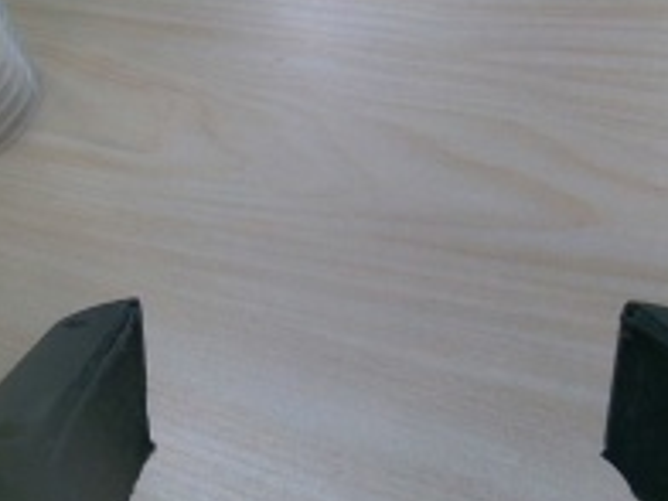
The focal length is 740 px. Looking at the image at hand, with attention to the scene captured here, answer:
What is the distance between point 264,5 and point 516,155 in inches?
4.45

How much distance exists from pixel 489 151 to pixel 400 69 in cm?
4.4

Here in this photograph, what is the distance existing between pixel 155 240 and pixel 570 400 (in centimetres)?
11.3

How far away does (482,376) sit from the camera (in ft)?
0.519

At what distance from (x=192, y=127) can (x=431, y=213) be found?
0.268 ft

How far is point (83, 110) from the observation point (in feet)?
0.792

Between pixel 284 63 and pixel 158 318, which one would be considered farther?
pixel 284 63

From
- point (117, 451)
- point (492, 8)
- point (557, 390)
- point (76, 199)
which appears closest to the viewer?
point (117, 451)

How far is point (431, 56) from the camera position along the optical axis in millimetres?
229

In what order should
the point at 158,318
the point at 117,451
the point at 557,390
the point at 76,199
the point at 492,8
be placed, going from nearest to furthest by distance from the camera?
the point at 117,451 → the point at 557,390 → the point at 158,318 → the point at 76,199 → the point at 492,8

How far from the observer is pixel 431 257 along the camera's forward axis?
7.11 inches

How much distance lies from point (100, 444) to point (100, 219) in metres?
0.134

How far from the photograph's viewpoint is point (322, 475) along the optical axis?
0.492 feet

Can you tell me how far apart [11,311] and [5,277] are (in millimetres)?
13

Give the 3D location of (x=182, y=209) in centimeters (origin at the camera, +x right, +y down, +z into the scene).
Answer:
(-4.2, -1.1, 20.5)

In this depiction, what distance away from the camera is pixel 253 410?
0.162 meters

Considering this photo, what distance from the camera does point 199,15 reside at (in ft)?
0.865

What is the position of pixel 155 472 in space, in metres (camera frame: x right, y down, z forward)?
(-0.039, 0.048, 0.156)

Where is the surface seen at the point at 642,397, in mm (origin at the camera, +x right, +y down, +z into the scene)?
(39, 19, 94)

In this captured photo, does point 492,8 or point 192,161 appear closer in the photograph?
point 192,161

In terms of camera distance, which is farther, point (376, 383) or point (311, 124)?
point (311, 124)

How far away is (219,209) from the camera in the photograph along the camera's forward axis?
20.2 centimetres

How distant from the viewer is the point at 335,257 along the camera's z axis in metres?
0.186
